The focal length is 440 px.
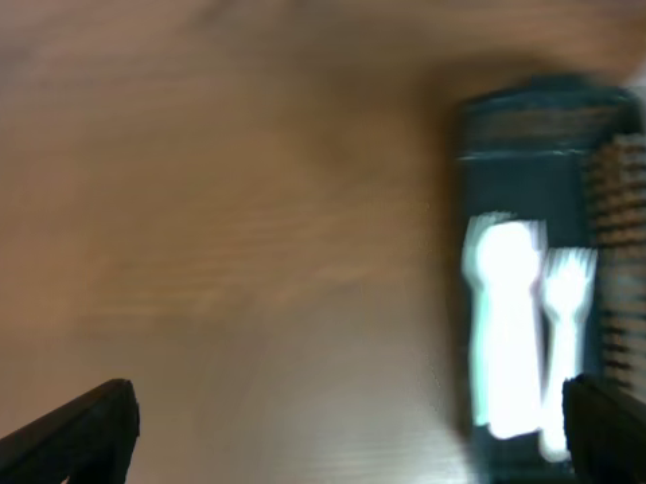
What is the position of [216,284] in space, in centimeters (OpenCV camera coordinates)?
(-8.8, 3.5, 37.4)

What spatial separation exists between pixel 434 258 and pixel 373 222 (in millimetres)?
58

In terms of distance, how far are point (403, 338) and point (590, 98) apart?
22.1cm

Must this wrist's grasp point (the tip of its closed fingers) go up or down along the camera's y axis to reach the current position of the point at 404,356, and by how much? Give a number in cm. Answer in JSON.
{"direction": "down", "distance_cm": 5.8}

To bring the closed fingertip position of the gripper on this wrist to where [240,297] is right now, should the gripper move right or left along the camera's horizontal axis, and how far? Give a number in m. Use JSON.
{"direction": "left", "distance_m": 0.075}

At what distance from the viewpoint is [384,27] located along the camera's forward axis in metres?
0.378

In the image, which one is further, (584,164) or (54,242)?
(54,242)

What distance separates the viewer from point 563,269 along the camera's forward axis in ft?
1.076

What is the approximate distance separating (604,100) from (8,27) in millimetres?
517

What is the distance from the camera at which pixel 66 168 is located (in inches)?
15.99

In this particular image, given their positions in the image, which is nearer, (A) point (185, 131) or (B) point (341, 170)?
(B) point (341, 170)

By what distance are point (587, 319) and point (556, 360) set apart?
0.134 ft

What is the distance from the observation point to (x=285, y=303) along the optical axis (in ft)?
1.194

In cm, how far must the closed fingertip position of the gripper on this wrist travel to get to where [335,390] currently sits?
26.9

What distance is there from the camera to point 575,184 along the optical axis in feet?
1.102

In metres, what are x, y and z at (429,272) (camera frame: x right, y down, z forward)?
(0.087, 0.025, 0.349)

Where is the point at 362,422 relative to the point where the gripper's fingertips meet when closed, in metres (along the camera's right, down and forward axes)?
(0.024, 0.110, 0.249)

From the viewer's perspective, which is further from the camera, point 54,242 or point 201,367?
point 54,242

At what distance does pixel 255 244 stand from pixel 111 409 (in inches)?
11.26

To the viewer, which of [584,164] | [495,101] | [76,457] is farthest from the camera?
[584,164]

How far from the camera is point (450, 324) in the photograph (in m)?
0.342

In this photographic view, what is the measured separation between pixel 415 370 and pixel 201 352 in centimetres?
17.5

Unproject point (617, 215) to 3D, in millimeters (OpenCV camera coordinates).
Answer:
(229, -20, 319)

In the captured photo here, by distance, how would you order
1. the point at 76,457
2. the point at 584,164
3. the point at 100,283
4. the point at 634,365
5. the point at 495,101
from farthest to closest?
the point at 100,283 > the point at 584,164 > the point at 634,365 > the point at 495,101 > the point at 76,457

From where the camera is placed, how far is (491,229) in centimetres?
34.1

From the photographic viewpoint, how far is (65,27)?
423 mm

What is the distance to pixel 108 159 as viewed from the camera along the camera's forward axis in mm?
401
